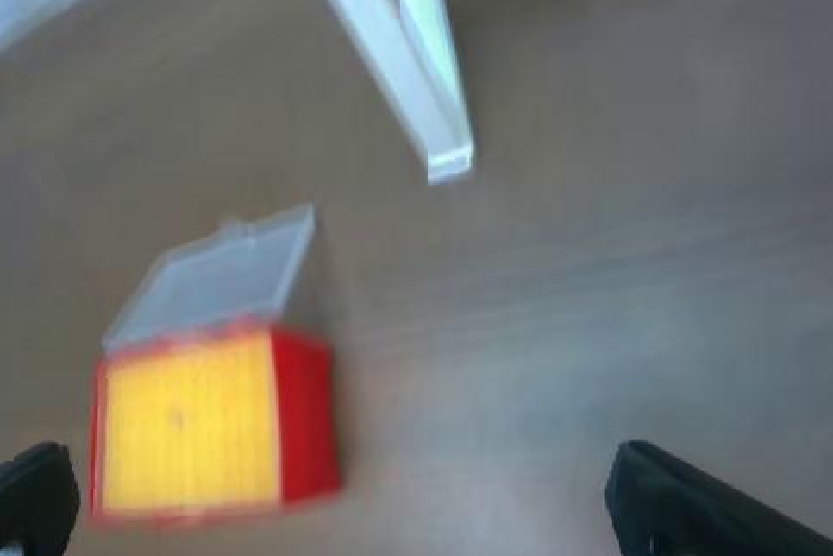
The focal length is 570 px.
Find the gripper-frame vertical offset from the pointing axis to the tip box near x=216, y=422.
11.9 centimetres down
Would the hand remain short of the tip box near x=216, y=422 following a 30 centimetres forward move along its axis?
No
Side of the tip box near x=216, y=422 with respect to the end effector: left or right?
Left
